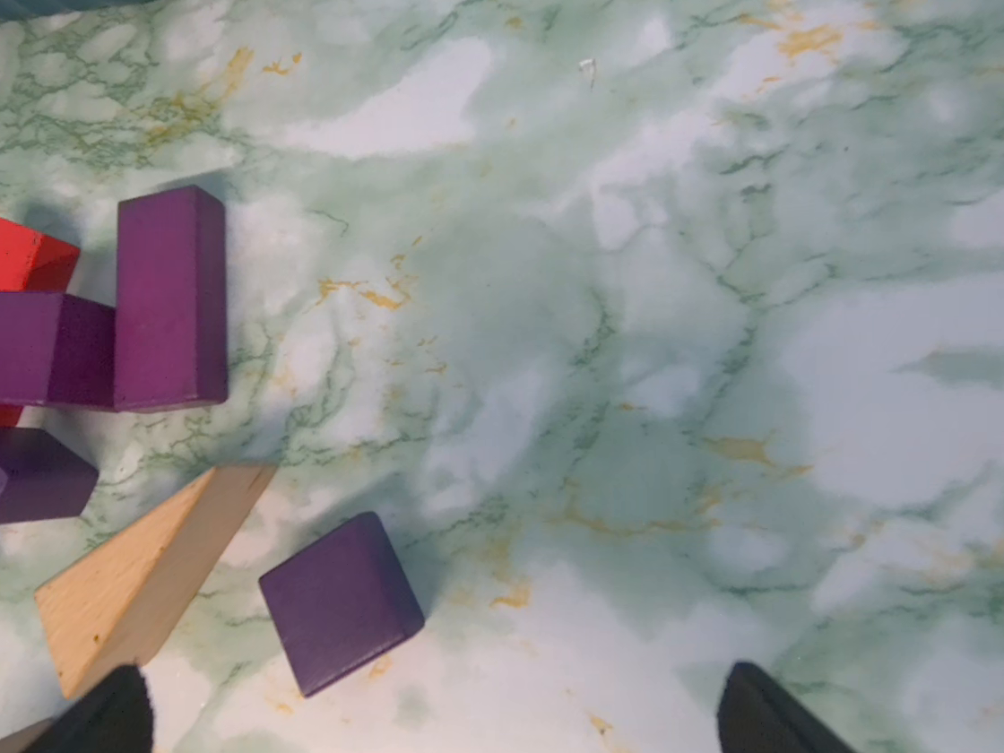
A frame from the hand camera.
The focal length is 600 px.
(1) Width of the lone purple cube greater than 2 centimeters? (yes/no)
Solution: Yes.
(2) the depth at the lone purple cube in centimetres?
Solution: Roughly 14.3 centimeters.
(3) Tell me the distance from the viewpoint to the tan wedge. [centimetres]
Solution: Roughly 14.1 centimeters.
